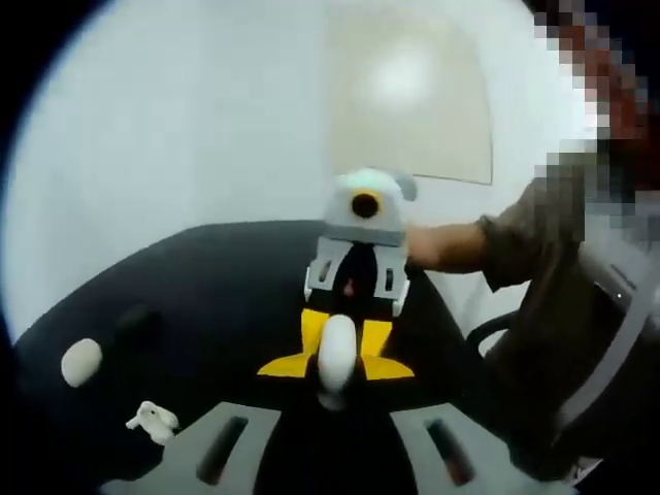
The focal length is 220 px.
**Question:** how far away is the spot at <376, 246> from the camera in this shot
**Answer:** about 206 mm

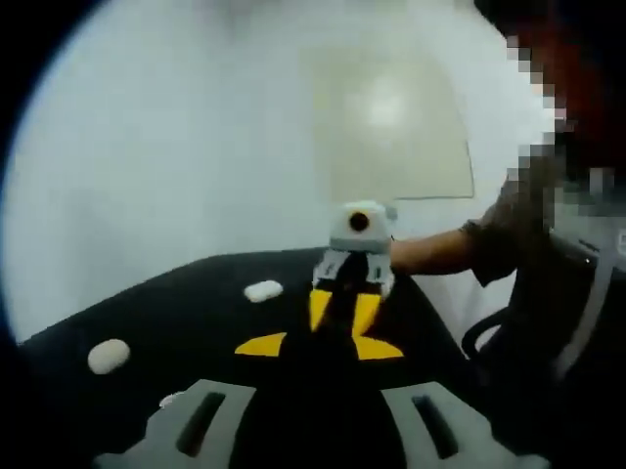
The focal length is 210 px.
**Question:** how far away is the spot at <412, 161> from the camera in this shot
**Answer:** about 656 mm

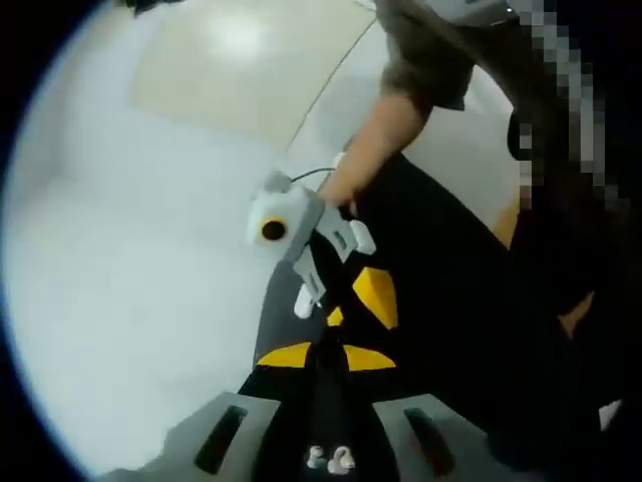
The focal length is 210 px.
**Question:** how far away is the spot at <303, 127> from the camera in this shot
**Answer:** about 551 mm

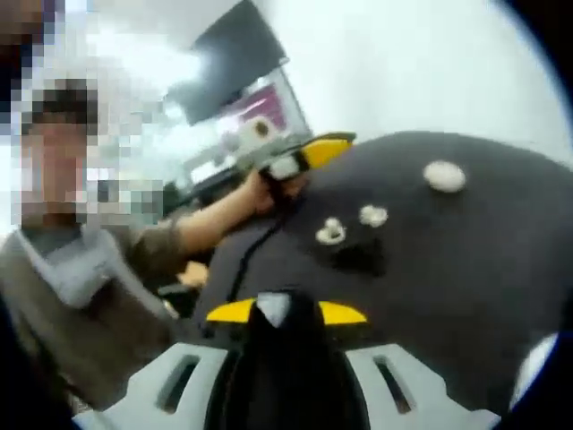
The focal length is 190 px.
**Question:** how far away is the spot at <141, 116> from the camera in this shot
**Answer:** about 1941 mm

